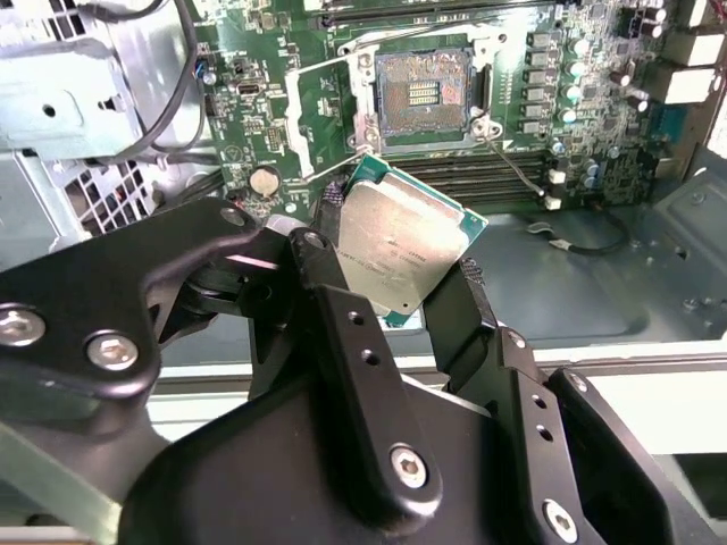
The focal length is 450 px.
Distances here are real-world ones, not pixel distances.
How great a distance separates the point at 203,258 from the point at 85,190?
0.22 m

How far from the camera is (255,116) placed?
0.974ft

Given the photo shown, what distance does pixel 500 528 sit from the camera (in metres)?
0.07

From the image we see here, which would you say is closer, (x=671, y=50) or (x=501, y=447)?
(x=501, y=447)

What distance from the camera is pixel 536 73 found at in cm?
27.3

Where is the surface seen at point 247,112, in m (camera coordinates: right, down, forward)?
(-0.076, -0.103, 0.296)

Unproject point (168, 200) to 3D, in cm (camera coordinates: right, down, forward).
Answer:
(-14.9, -5.3, 34.7)

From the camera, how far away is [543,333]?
0.24m

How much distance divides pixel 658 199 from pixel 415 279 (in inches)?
9.26

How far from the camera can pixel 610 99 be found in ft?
0.94

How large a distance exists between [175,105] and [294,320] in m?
0.20

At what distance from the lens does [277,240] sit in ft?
0.39

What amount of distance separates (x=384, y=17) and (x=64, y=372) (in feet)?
0.86

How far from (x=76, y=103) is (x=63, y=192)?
5.8 cm

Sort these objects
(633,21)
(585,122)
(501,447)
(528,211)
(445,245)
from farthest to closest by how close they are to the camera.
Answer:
(528,211) → (585,122) → (633,21) → (445,245) → (501,447)

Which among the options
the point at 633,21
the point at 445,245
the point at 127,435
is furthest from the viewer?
the point at 633,21

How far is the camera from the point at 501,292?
0.27 meters

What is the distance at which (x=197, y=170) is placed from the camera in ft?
1.11

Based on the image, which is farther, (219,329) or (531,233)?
(531,233)

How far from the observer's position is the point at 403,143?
303 millimetres

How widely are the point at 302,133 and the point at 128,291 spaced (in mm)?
247

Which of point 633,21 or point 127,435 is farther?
point 633,21

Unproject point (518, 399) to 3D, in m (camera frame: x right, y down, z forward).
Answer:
(0.033, 0.027, 0.094)
